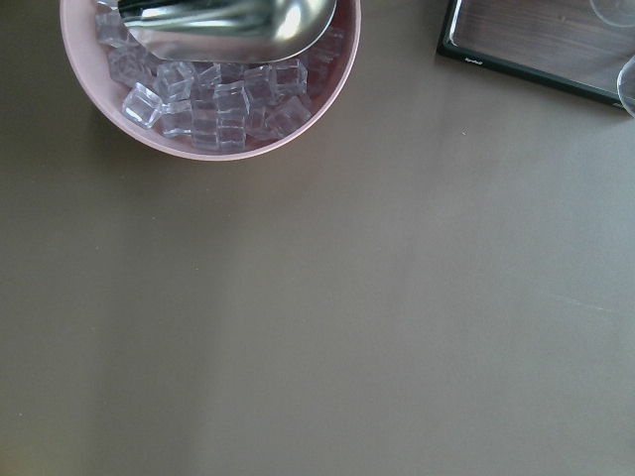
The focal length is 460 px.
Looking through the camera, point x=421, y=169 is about 41 cm away.
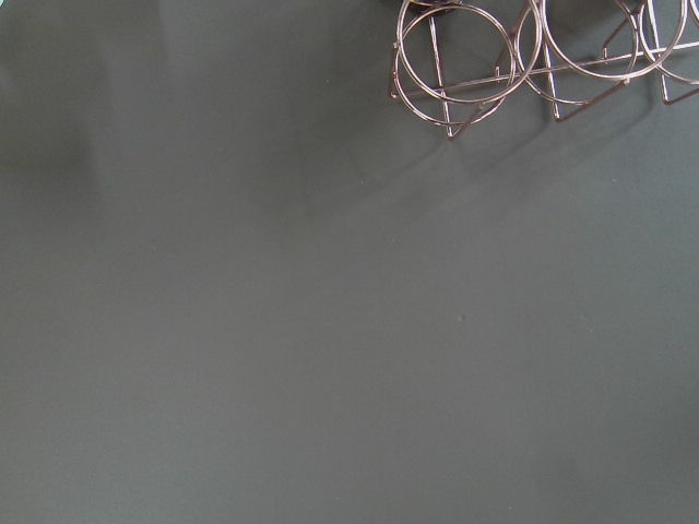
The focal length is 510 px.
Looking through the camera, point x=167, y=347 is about 44 cm away.
